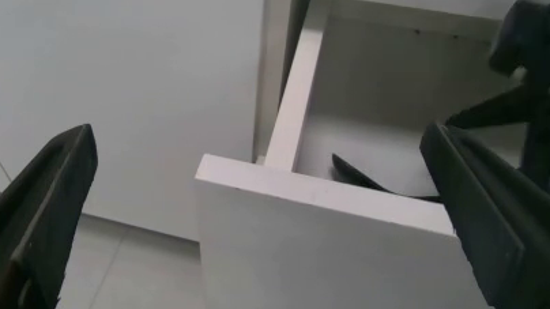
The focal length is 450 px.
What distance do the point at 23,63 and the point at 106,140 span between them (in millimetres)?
131

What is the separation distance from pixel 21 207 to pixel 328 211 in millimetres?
149

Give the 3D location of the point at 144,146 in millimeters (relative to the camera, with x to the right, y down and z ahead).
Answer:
(-160, -10, 530)

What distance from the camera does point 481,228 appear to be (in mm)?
102

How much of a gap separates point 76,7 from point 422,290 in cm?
36.8

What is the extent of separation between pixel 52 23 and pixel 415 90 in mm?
415

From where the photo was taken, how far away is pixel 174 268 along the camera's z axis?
0.765 metres

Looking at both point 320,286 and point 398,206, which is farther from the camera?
point 320,286

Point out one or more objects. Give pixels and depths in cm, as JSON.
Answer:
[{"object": "drawer", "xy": [341, 214], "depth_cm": 21.3}]

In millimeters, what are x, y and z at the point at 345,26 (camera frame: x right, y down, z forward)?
(95, -177, 628)

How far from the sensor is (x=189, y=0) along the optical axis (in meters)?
0.371

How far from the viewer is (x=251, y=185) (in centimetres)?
21.5

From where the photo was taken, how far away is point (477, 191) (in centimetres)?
10.4

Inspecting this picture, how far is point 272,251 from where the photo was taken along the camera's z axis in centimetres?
25.4

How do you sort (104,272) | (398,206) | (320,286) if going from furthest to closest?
(104,272)
(320,286)
(398,206)

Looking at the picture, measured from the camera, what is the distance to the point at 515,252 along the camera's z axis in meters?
0.090

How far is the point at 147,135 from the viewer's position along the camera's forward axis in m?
0.514
